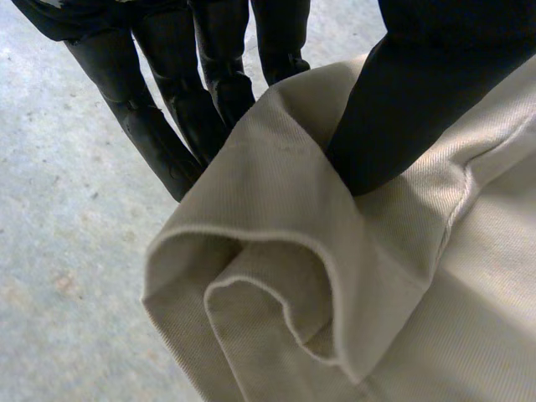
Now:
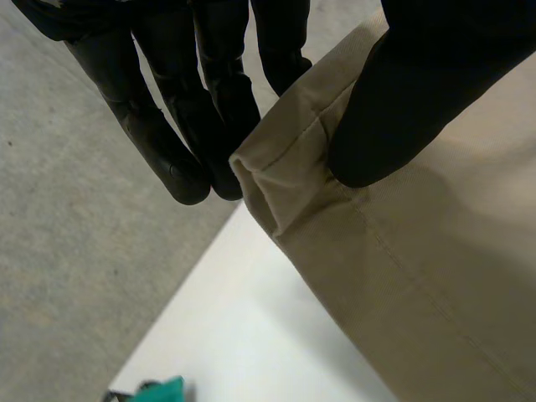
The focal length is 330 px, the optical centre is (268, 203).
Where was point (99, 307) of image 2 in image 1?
out of view
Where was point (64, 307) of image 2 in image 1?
out of view
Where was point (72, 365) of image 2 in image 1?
out of view
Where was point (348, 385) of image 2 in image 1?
out of view
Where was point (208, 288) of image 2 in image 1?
out of view
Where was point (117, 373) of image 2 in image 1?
out of view
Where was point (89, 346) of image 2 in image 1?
out of view
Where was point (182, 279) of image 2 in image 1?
out of view
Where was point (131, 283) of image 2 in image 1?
out of view
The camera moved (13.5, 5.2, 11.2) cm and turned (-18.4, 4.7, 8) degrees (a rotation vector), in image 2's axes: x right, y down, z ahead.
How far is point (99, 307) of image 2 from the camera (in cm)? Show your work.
Same point in image 1: out of view, so can't triangulate
Depth by eye ≈ 50.6 cm
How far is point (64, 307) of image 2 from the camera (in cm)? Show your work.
Same point in image 1: out of view, so can't triangulate
Depth by eye ≈ 48.4 cm
